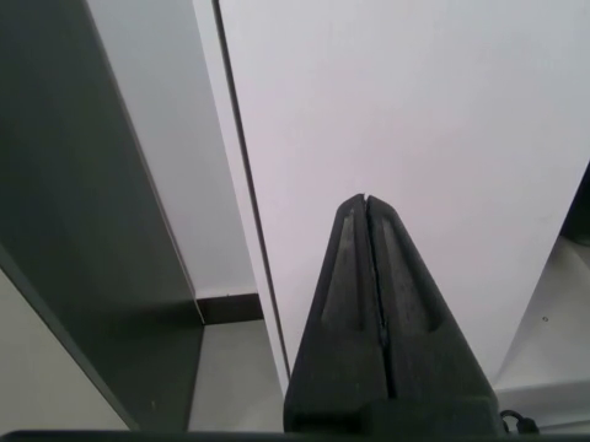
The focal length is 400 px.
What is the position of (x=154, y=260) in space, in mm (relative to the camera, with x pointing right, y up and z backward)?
(-182, -53, -539)

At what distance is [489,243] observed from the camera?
294mm

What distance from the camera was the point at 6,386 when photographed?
38.1 cm

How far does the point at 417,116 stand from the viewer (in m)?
0.229

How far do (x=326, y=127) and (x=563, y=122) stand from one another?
0.149 meters

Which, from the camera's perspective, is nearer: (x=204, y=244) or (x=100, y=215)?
(x=100, y=215)

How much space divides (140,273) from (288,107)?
347 mm

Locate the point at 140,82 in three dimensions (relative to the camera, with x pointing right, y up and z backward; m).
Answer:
(-0.174, 0.158, -0.474)

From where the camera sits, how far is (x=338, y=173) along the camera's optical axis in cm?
25.2

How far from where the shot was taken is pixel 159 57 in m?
0.456

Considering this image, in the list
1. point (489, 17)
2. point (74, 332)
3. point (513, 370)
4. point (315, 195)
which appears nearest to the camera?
point (489, 17)

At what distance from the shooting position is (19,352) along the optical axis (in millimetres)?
353

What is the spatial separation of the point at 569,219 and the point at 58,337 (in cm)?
46.8

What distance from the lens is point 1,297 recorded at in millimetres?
311

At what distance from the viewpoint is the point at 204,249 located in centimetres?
63.0

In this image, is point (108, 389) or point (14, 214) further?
point (108, 389)

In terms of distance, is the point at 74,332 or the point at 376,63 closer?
the point at 376,63

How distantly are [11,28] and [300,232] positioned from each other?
0.854ft

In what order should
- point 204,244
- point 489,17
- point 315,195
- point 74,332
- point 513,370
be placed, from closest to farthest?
point 489,17 → point 315,195 → point 74,332 → point 513,370 → point 204,244

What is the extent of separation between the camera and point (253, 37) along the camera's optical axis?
20.2 centimetres

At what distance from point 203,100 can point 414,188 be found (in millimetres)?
318

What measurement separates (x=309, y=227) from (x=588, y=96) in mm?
193

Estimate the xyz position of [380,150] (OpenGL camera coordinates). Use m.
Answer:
(0.053, 0.043, -0.243)
